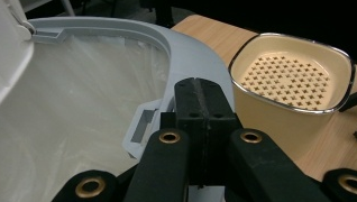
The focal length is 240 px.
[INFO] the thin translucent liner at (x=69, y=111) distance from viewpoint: 24.1cm
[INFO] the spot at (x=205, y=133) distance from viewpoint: 8.2cm
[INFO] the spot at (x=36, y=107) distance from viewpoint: 22.5cm
